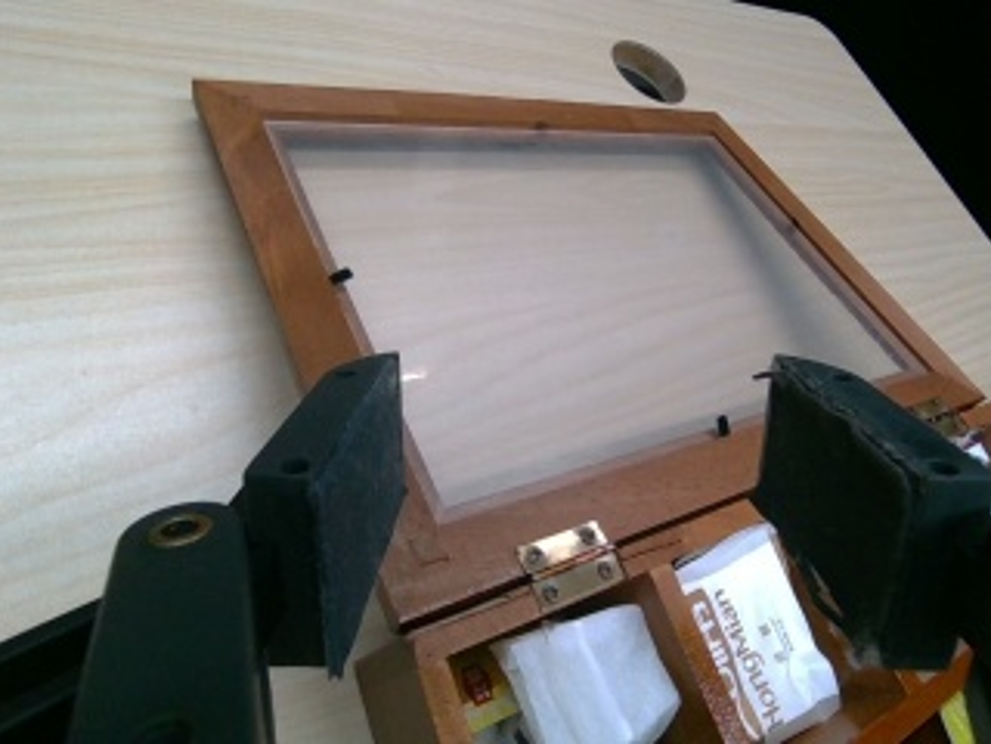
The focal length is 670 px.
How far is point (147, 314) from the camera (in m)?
0.193
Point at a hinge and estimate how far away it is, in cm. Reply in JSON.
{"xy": [568, 559], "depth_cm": 15.7}
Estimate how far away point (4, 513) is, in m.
0.157
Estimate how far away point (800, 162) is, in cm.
41.1
